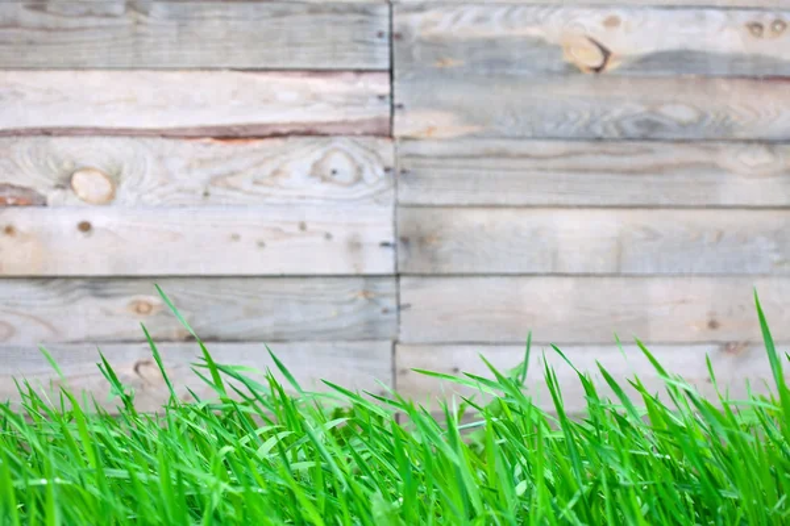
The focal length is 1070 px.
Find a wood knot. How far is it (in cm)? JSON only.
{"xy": [587, 54], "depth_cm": 156.9}
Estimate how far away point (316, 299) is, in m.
1.564
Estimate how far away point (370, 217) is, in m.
1.563
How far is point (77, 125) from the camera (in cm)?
153.3
